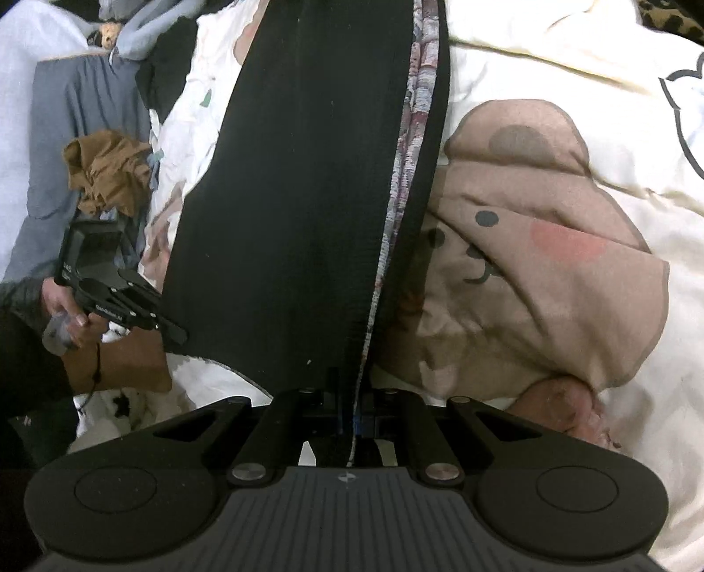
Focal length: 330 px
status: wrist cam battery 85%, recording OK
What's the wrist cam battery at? The wrist cam battery is at 85%.
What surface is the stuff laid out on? It's mostly lying on cream bedding with cartoon prints.
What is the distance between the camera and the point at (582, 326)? 112 millimeters
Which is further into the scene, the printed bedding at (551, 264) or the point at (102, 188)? the point at (102, 188)
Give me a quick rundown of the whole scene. A black garment or cloth with a patterned strip along one edge runs down the middle, between the gripper's jaws at the bottom. Around it are cream bedding with a cartoon bear print and assorted fabrics. On the left, someone's hands hold another black gripper device near the cloth's edge.
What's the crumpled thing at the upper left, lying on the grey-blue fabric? A crumpled brown cloth
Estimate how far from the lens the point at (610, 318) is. 104 millimeters
